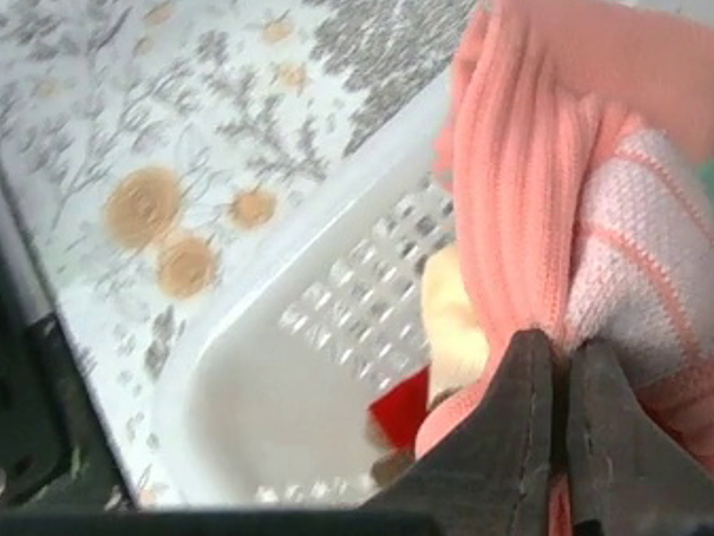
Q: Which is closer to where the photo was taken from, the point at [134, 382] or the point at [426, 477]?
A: the point at [426, 477]
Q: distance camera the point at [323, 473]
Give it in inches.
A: 12.6 inches
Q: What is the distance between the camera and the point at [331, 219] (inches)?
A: 11.6 inches
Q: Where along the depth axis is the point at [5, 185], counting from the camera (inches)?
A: 19.5 inches
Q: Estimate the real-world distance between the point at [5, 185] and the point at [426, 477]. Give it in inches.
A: 17.6 inches
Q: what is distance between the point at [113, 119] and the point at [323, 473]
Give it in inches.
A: 9.5 inches
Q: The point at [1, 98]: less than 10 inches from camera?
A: no
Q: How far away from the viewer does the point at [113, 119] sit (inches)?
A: 19.0 inches
